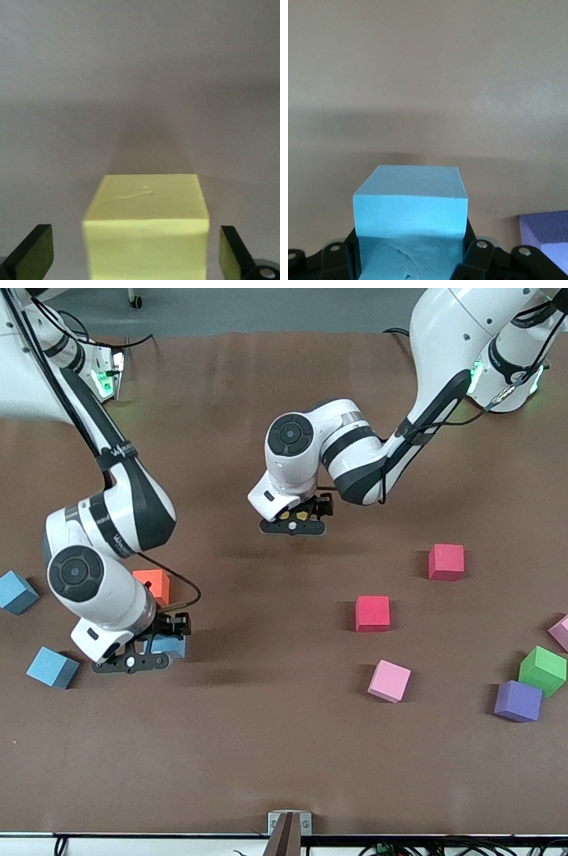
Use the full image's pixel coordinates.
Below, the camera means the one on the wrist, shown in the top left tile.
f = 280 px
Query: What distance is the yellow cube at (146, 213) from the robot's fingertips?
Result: 0.037 meters
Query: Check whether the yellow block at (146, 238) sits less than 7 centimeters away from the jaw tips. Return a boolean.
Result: true
